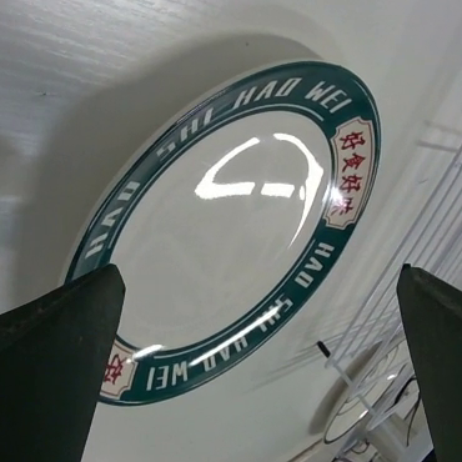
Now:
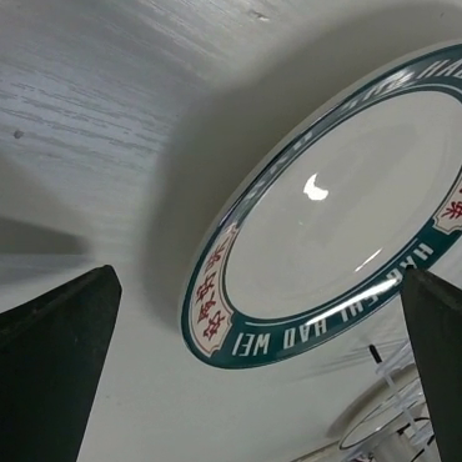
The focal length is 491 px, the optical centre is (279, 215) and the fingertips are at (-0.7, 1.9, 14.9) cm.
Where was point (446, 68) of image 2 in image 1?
[261, 92]
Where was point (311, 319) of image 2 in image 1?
[229, 337]
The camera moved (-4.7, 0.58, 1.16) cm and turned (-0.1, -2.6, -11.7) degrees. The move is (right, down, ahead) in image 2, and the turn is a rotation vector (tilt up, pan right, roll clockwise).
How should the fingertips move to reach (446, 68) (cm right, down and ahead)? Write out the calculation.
Same point in image 1: (261, 92)
Lens distortion: small
Without the rotation = (261, 92) rotated by (0.1, 2.6, 11.7) degrees = (309, 92)
Disparity in x = 309 - 446 = -137 px
Pixels from centre = 309 - 279 = 30 px
Depth = (focal length * move right - pixels from centre * move ahead) / disparity = (491 * (-4.7) - 30 * 1.16) / (-137) = (-2307.7 - 34.8) / (-137) = -2342.5 / (-137) = 17.1 cm
Right of the camera = (x - centre x) * depth / focal length = (446 - 279) * 17.1 / 491 = 5.8 cm
Down from the camera = (y - centre y) * depth / focal length = (68 - 215) * 17.1 / 491 = -5.1 cm
From the fingertips = (right, down, depth) - fingertips = (5.8, -5.1, 17.1) - (-0.7, 1.9, 14.9) = (6.5, -7.0, 2.2) cm
Between the fingers? no
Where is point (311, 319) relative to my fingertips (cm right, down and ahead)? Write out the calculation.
Same point in image 1: (229, 337)
Lens distortion: small
Without the rotation = (229, 337) rotated by (0.1, 2.6, 11.7) degrees = (228, 325)
Disparity in x = 228 - 311 = -83 px
Pixels from centre = 228 - 279 = -51 px
Depth = (focal length * move right - pixels from centre * move ahead) / disparity = (491 * (-4.7) - (-51) * 1.16) / (-83) = (-2307.7 - (-59.16)) / (-83) = -2248.54 / (-83) = 27.1 cm
Right of the camera = (x - centre x) * depth / focal length = (311 - 279) * 27.1 / 491 = 1.8 cm
Down from the camera = (y - centre y) * depth / focal length = (319 - 215) * 27.1 / 491 = 5.7 cm
From the fingertips = (right, down, depth) - fingertips = (1.8, 5.7, 27.1) - (-0.7, 1.9, 14.9) = (2.5, 3.8, 12.2) cm
Between the fingers? no
